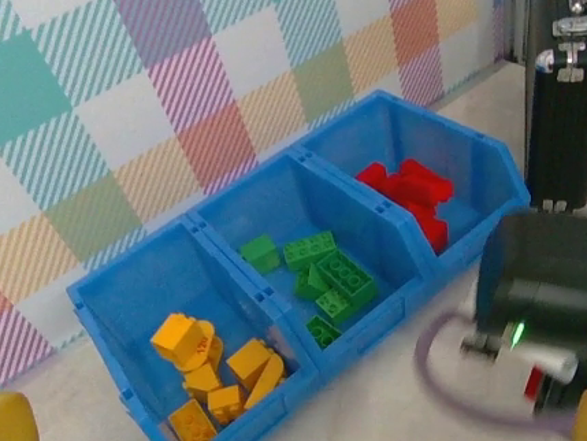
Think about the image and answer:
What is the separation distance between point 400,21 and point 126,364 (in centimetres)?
58.6

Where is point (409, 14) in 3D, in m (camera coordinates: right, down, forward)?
(0.169, -0.299, 0.774)

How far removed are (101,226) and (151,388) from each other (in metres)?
0.20

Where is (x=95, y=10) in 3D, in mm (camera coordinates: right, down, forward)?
(-198, -210, 534)

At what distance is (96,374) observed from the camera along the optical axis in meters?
0.63

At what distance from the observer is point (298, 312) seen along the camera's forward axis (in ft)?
2.03

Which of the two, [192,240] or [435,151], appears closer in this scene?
[192,240]

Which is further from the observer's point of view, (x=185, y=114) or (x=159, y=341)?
(x=185, y=114)

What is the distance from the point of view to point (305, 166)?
0.63 metres

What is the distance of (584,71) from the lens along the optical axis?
49.0 centimetres

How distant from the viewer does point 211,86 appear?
64.7 cm

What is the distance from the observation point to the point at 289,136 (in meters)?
0.75

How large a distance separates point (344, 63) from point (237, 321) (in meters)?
0.38

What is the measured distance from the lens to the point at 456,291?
590 mm

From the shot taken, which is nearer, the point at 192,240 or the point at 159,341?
the point at 159,341

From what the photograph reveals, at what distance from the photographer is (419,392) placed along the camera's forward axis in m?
0.52

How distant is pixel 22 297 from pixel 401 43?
0.62m

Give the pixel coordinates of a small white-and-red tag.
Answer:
[549,367]
